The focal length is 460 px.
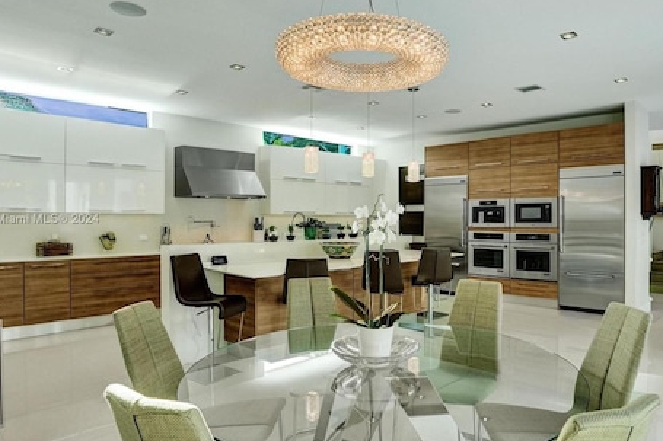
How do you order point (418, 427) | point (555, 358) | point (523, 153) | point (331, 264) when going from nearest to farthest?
point (418, 427) < point (555, 358) < point (331, 264) < point (523, 153)

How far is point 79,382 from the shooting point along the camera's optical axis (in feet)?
13.3

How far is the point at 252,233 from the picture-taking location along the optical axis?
25.6 ft

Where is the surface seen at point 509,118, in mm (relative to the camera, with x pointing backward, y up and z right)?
(-6795, 1545, 2703)

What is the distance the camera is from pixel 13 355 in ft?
16.1

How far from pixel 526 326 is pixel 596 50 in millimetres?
3228

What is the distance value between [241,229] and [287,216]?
36.3 inches

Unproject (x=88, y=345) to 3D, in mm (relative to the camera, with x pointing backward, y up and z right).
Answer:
(-5249, -1334, -2560)

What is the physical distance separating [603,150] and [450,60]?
322 centimetres

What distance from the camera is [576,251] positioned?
6328 mm

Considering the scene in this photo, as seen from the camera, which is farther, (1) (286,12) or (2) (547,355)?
(1) (286,12)

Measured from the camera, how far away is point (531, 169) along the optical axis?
270 inches

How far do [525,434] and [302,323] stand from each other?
6.30 ft

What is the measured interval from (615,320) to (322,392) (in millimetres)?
1327

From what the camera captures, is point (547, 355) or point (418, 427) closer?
point (418, 427)

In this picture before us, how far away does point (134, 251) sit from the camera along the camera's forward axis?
673 centimetres

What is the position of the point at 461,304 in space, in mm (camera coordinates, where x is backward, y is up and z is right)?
(-3043, -567, 876)

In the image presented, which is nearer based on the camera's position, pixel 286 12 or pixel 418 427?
pixel 418 427

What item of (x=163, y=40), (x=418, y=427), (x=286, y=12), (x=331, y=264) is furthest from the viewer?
(x=331, y=264)

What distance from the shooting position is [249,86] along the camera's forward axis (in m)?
5.44

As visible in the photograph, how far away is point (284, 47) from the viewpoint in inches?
89.5

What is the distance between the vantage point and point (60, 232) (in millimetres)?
6265

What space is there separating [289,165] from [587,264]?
4.81 m
